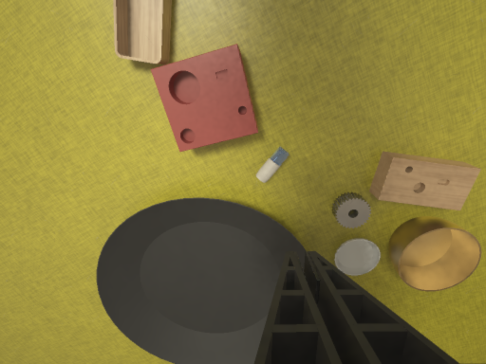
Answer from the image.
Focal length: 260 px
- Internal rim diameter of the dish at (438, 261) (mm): 77 millimeters
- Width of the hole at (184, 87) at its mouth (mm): 27 millimeters
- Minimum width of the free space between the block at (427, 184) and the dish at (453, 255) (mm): 14 millimeters
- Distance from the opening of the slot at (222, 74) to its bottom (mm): 3 millimeters
